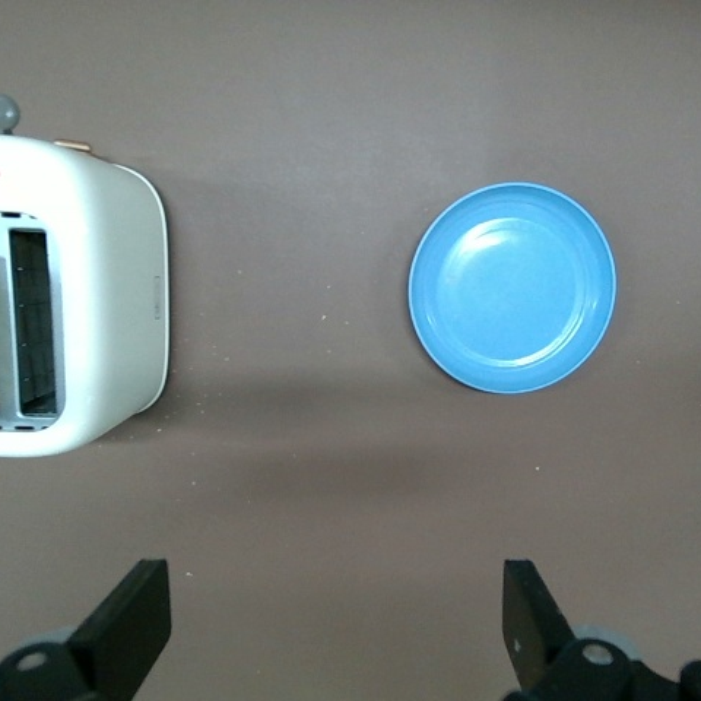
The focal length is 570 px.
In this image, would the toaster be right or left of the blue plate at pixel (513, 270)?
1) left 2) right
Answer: 1
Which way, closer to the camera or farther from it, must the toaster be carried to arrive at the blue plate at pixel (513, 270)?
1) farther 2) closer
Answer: 1
